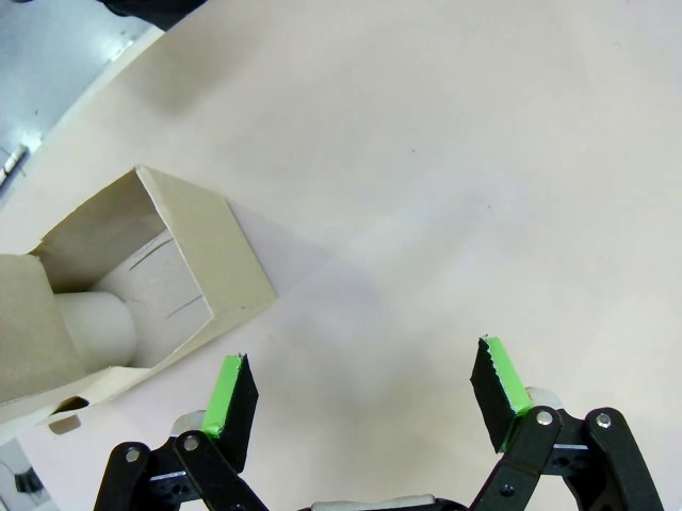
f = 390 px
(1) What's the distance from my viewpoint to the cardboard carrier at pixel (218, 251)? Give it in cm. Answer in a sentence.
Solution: From the lens, the cardboard carrier at pixel (218, 251) is about 19.2 centimetres away.
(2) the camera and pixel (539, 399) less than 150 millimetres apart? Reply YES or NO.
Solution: YES
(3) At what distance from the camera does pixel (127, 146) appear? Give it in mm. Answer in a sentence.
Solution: Pixel (127, 146) has a depth from the camera of 266 millimetres.
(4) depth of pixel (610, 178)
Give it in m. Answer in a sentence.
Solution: The depth of pixel (610, 178) is 0.217 metres.
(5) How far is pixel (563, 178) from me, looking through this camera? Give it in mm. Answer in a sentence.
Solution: The estimated depth of pixel (563, 178) from the camera is 223 millimetres.
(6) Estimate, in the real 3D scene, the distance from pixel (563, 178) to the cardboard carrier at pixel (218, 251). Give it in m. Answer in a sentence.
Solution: Measured in 3D, the distance from pixel (563, 178) to the cardboard carrier at pixel (218, 251) is 0.217 metres.
